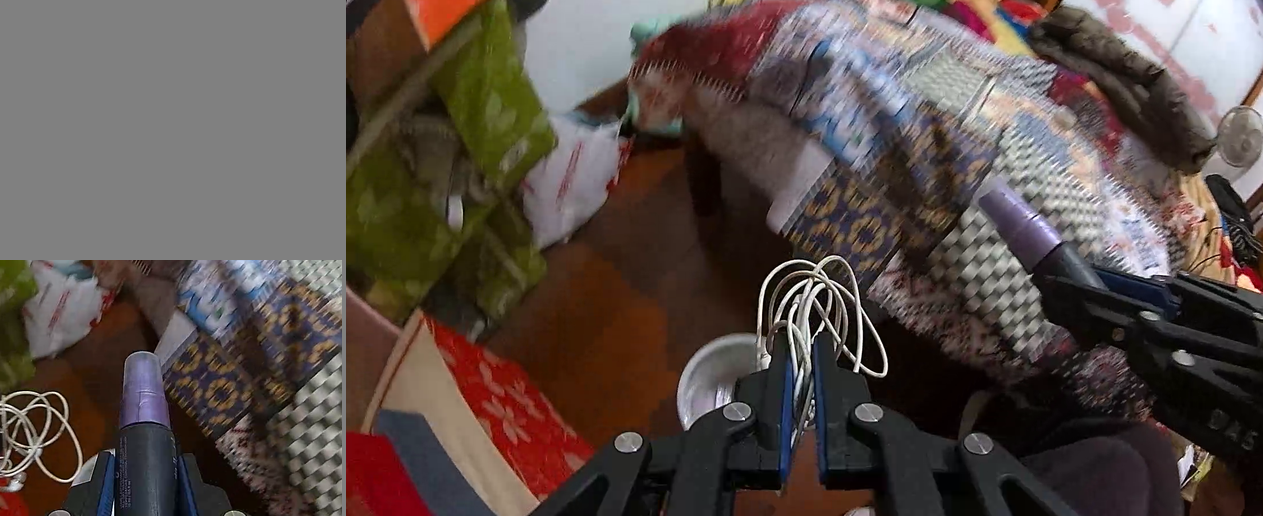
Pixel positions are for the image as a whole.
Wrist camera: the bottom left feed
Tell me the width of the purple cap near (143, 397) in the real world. That'd be about 19 millimeters.
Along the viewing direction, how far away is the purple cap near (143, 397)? I'd say 130 millimeters.
